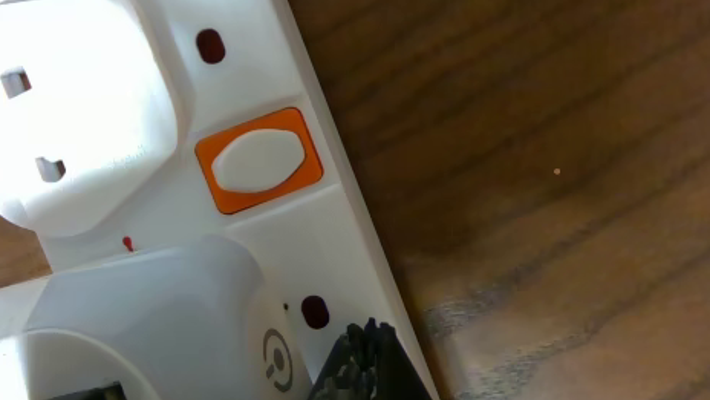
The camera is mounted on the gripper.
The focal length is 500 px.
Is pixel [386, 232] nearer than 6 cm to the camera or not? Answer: no
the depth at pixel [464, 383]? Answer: Roughly 12.0 cm from the viewpoint.
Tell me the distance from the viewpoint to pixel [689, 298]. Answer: Its depth is about 11.0 cm.
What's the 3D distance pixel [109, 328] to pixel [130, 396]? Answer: Around 0.9 cm.
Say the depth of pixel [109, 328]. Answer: It's roughly 6.7 cm from the lens.
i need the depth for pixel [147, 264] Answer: Its depth is about 7.4 cm.
